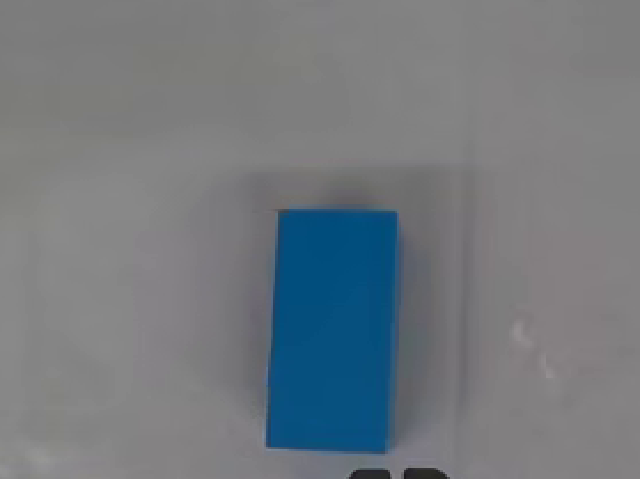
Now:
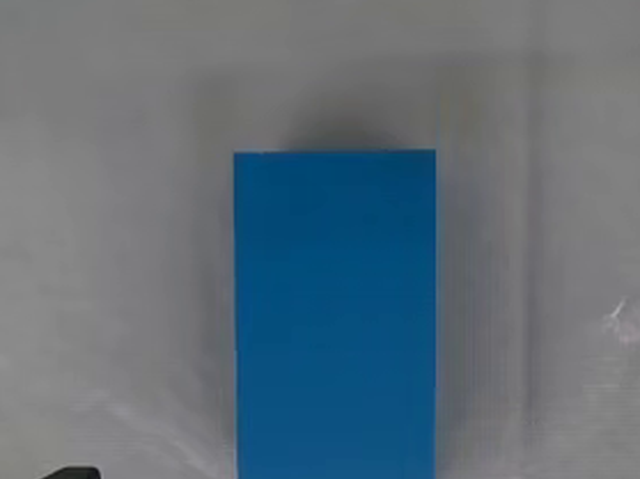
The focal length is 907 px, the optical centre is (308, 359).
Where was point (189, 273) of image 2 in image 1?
[244, 295]
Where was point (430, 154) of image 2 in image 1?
[393, 214]
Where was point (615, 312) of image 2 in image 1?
[517, 328]
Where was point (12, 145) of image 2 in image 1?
[137, 210]
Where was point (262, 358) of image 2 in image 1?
[287, 329]
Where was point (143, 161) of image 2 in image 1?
[219, 223]
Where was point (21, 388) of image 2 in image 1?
[127, 366]
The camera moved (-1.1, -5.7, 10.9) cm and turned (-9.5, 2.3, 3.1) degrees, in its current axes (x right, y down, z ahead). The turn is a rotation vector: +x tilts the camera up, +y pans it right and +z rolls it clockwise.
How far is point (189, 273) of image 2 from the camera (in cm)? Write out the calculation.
Match in image 1: (244, 295)
Lens distortion: small
With the camera's turn undone = (244, 295) rotated by (9.5, -2.3, -3.1) degrees = (197, 145)
Parallax in y = 145 - 273 = -128 px
Pixels from centre = 145 - 359 = -214 px
Depth = (focal length · move down - pixels from centre · move ahead) / parallax = (907 · (-5.7) - (-214) · 10.9) / (-128) = (-5169.9 - (-2332.6)) / (-128) = -2837.3 / (-128) = 22.2 cm
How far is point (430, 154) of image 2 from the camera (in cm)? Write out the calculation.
Match in image 1: (393, 214)
Lens distortion: small
With the camera's turn undone = (393, 214) rotated by (9.5, -2.3, -3.1) degrees = (347, 51)
Parallax in y = 51 - 154 = -103 px
Pixels from centre = 51 - 359 = -308 px
Depth = (focal length · move down - pixels from centre · move ahead) / parallax = (907 · (-5.7) - (-308) · 10.9) / (-103) = (-5169.9 - (-3357.2)) / (-103) = -1812.7 / (-103) = 17.6 cm
